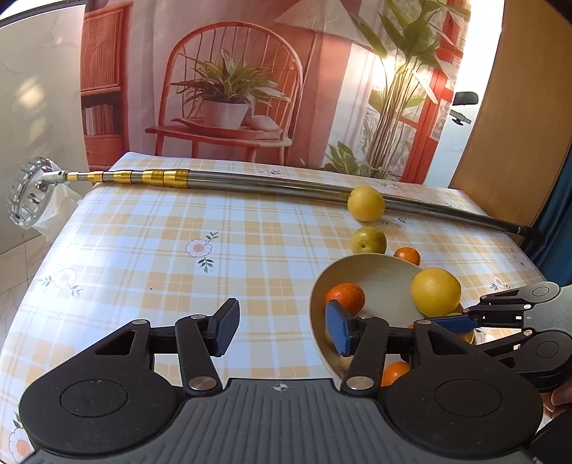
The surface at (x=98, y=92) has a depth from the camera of 23.9 inches.
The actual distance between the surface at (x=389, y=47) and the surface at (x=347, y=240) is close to 25.2 inches.
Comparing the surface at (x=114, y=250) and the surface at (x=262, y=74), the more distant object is the surface at (x=262, y=74).
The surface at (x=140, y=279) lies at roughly 9.9 inches from the camera.
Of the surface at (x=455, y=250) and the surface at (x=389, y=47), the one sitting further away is the surface at (x=389, y=47).
